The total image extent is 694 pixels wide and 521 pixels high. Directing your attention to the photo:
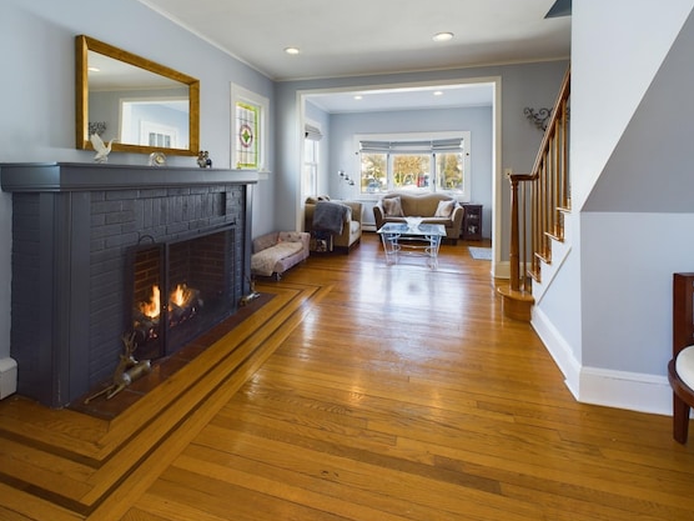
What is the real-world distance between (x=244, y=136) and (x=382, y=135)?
436cm

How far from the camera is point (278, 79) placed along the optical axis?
5059 millimetres

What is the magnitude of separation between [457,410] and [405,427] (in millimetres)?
315

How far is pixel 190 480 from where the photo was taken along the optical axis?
1427 millimetres

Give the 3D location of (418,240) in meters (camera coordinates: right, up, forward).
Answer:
(1.34, 0.38, 7.01)

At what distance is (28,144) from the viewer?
6.82 ft

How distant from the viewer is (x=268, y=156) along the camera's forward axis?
200 inches

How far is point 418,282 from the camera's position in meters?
4.24

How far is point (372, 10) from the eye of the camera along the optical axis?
9.93 feet

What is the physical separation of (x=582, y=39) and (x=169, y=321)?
2.94m

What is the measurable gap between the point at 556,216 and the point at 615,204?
2.18 ft

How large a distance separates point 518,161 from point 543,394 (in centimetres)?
317

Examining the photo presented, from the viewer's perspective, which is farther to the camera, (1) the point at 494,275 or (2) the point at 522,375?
(1) the point at 494,275

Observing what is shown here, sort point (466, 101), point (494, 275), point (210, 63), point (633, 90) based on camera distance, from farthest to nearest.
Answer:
point (466, 101) > point (494, 275) > point (210, 63) > point (633, 90)

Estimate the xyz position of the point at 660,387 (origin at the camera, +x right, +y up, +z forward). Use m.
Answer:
(1.52, -0.61, 1.83)

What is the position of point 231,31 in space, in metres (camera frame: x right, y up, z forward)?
(-1.09, 2.16, 3.51)

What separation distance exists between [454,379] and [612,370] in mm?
778

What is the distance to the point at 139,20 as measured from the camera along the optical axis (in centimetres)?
283

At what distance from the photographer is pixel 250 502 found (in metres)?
1.33

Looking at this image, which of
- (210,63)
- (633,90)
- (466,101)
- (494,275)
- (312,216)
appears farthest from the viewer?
(466,101)

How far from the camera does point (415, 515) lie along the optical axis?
1.28 meters

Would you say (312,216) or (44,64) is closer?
(44,64)

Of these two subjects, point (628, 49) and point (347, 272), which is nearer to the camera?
point (628, 49)
